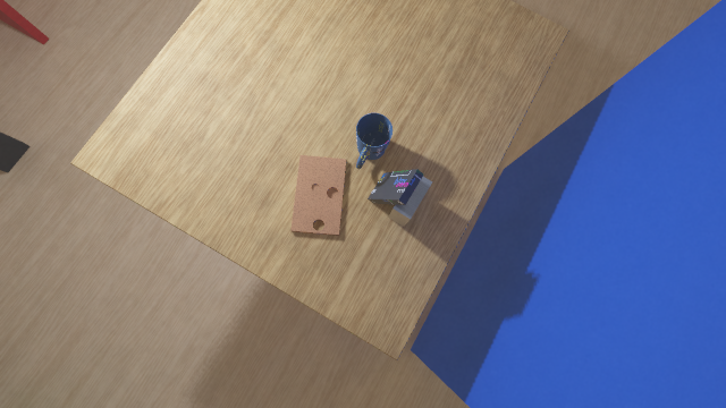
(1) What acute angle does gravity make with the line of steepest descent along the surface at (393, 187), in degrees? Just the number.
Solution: 25
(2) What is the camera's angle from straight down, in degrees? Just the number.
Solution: 13
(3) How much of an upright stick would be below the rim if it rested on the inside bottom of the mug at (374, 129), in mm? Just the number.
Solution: 92
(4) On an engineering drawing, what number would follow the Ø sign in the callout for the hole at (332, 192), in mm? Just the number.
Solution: 26
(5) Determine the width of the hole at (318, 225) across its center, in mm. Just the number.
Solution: 25
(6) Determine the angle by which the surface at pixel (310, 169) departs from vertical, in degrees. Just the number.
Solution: 90
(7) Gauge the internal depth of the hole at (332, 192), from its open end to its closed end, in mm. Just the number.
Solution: 9
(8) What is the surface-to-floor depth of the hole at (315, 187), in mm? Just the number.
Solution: 4
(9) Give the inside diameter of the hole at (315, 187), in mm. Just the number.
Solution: 18
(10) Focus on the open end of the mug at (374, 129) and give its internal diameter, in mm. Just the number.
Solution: 73
